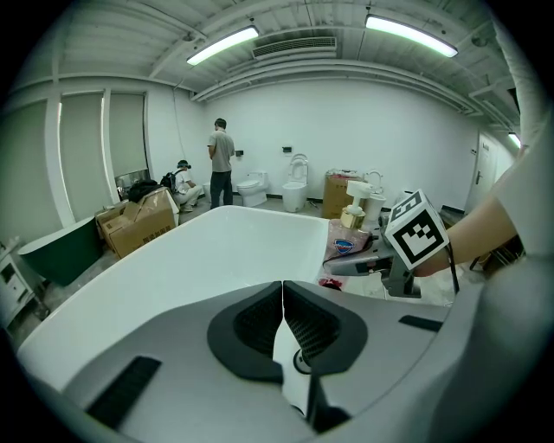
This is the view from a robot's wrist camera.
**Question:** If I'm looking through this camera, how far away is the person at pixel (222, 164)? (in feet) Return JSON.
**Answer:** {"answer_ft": 5.8}

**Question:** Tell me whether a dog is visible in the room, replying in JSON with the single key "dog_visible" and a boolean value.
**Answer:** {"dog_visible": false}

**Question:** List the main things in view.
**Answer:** In view are a white tub, a dark green tub, toilets, cardboard boxes, people, a marker cube, black gripper fingers and ceiling lights.

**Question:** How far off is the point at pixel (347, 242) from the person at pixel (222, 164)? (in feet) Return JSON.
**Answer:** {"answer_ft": 6.7}

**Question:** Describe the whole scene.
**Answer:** A wide fisheye view shows a white-walled room with bathroom fixtures, including toilets along the back wall and a large white tub in front of a gripper with black fingers. Two people are near the back left, one standing and one low down, and someone's arm at the right is next to a cube with black-and-white markers. Cardboard boxes and a dark green tub are on the left, and bright strip lights hang from the ceiling.

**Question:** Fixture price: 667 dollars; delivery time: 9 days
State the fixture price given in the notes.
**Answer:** 667 dollars

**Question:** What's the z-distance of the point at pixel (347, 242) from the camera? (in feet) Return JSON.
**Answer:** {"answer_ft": 0.6}

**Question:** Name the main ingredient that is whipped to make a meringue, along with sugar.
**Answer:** Egg whites

